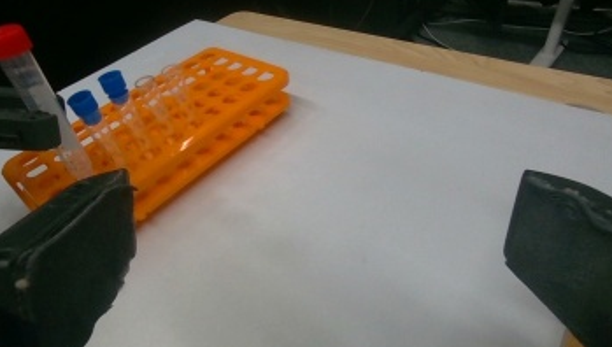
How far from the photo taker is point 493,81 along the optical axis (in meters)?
0.433

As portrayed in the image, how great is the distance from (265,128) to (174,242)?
0.488 ft

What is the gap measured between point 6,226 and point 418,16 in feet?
6.115

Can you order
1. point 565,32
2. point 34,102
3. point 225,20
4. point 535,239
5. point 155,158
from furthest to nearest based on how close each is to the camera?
point 565,32 > point 225,20 > point 155,158 > point 34,102 > point 535,239

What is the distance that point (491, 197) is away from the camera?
29.0 cm

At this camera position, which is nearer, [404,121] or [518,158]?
[518,158]

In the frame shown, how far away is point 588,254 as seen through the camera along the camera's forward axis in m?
0.071

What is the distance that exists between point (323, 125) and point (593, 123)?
0.230 metres

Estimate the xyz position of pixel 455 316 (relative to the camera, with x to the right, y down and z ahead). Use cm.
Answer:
(8.6, 8.3, 22.9)

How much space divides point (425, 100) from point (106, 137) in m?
0.293

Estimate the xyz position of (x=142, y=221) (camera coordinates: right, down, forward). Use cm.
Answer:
(-13.4, 4.0, 30.6)

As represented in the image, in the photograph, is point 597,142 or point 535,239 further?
point 597,142

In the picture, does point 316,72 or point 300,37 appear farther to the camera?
point 300,37

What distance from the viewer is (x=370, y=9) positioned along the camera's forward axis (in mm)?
1539

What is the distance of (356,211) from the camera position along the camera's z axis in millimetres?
293

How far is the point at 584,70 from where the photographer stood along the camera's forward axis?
4.825 feet

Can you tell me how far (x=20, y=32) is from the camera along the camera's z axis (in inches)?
7.22

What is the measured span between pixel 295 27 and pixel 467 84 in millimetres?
303

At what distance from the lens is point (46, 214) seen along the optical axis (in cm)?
6.3

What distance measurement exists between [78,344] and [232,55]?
1.225 feet

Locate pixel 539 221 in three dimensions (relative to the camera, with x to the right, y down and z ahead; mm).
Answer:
(47, 10, 80)

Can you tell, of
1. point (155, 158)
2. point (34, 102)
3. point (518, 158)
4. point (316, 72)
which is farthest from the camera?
point (316, 72)

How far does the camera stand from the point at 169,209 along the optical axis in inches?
12.33
